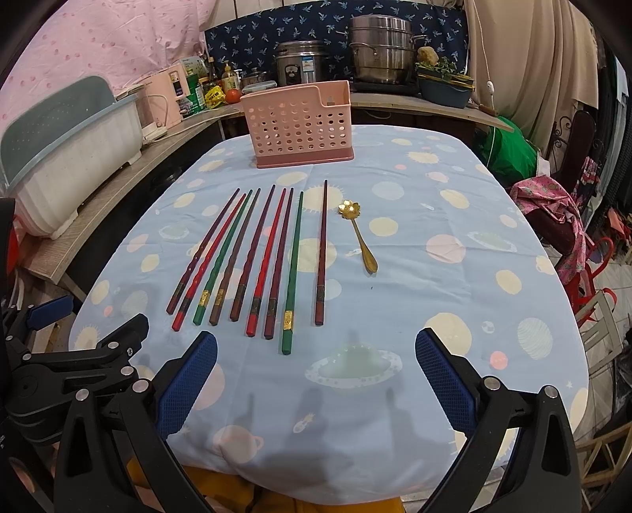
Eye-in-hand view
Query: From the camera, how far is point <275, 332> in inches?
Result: Approximately 8.3 inches.
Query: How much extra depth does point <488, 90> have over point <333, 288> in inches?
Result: Approximately 16.5 inches.
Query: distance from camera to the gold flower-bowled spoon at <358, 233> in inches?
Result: Approximately 11.2 inches.
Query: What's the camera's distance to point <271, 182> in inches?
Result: Approximately 15.3 inches.
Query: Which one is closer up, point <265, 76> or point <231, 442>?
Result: Point <231, 442>.
